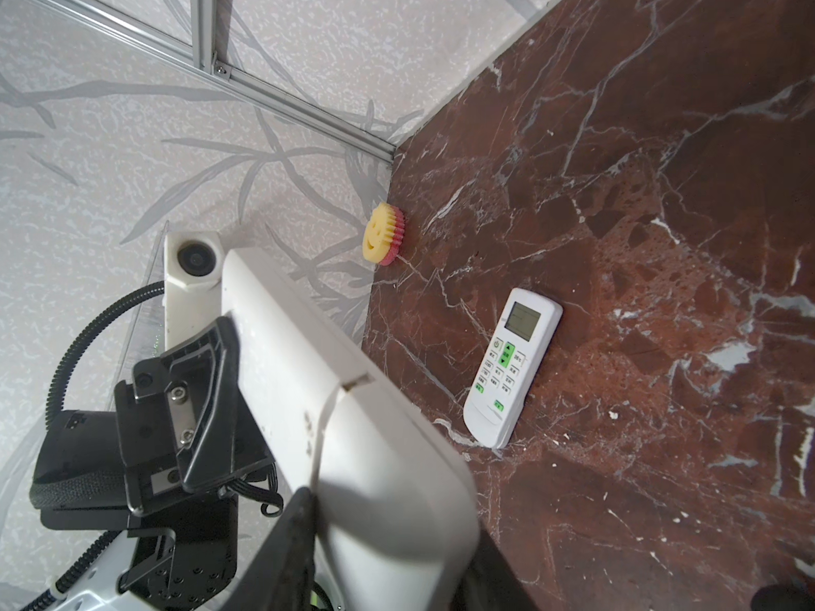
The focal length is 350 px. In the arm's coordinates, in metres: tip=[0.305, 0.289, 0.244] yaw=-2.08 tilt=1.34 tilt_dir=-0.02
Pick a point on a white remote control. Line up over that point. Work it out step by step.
White remote control: at (529, 317)
Going straight down, the gripper lands at: (761, 518)
Offset right in the picture ≈ -0.090 m
Offset up in the picture ≈ 0.157 m
Picture right, in the arm's axes = (cos(yaw), sin(yaw)) = (cos(-2.08), sin(-2.08)) = (-0.487, -0.873)
Picture up, in the arm's axes = (-sin(yaw), cos(yaw)) = (0.873, -0.487)
Move = offset right × picture right + offset up × picture up = -0.090 × (-0.487, -0.873) + 0.157 × (0.873, -0.487) = (0.181, 0.002) m
New position = tip + move = (0.305, 0.289) + (0.181, 0.002) = (0.486, 0.291) m
Distance to move = √(0.181² + 0.002²) = 0.181 m
Lined up to begin with (within 0.02 m)? 0.181 ≥ 0.02, so no
